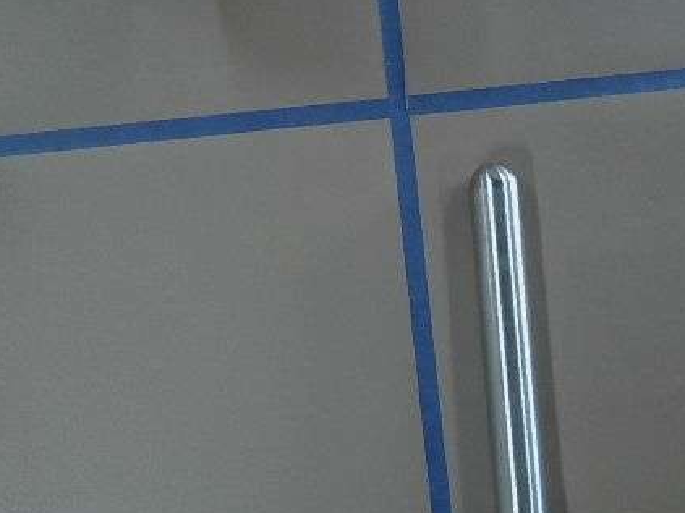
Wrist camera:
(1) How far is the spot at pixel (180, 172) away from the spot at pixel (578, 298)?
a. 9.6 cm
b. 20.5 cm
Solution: b
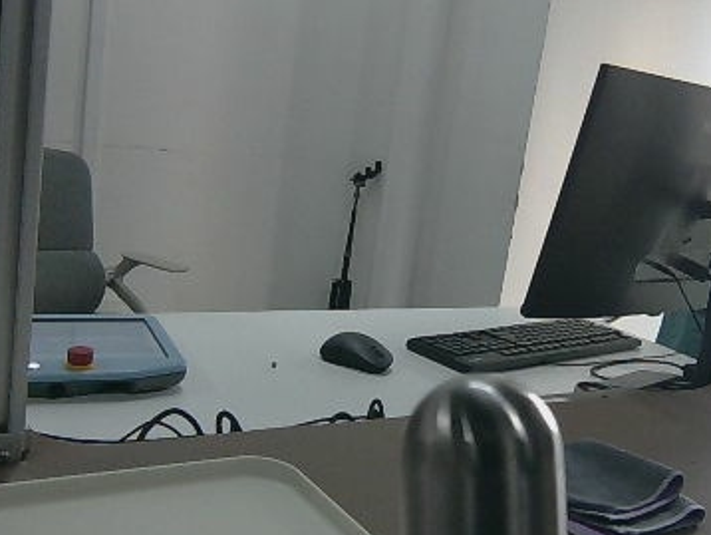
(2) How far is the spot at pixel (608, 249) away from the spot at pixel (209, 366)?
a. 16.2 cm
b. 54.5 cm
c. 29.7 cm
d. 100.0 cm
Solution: b
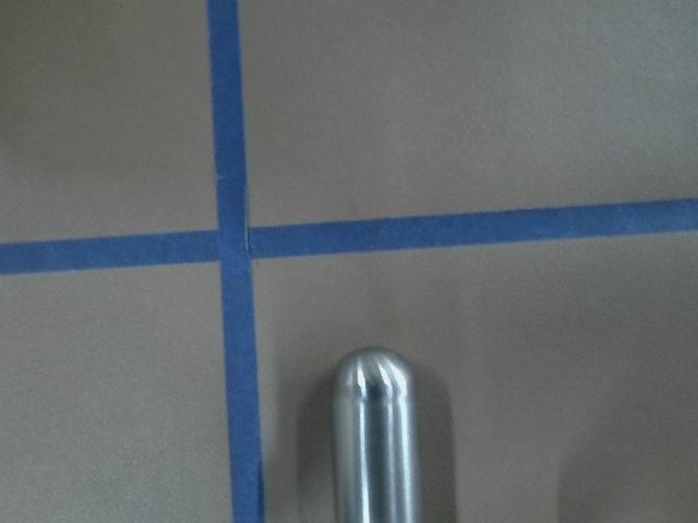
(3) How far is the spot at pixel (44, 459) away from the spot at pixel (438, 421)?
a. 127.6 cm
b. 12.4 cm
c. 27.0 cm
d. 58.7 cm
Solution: b
